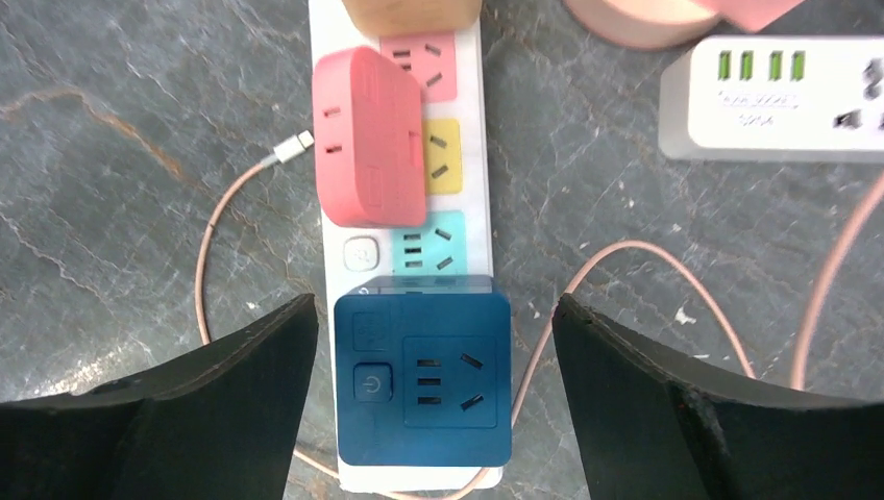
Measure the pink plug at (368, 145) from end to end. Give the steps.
Actual span ≈ 6.3 cm
Opposite edges: (364, 46), (372, 226)
Span in the image = sqrt((372 - 364)^2 + (226 - 46)^2) = 180 px
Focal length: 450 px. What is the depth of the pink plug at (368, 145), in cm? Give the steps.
Distance from the camera = focal length * actual span / span in the image = 450 * 6.3 / 180 = 15.8 cm
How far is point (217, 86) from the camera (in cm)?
23.9
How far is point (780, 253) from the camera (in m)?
0.23
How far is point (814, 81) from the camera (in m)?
0.20
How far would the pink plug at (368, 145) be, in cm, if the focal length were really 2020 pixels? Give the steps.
Distance from the camera = focal length * actual span / span in the image = 2020 * 6.3 / 180 = 70.7 cm
